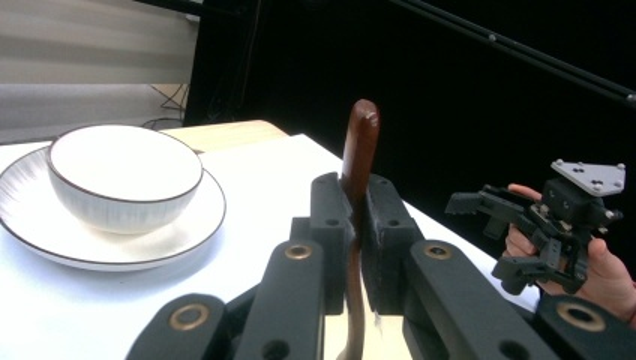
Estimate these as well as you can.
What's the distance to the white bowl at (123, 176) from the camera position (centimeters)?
Around 31 centimeters.

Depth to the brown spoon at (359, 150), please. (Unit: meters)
0.09 meters from the camera.

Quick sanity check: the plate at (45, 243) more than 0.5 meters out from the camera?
nope

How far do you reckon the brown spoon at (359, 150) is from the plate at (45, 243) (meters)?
I get 0.27 meters.

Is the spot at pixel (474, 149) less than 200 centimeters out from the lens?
yep

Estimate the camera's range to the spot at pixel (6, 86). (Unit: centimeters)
Its depth is about 145 centimeters.

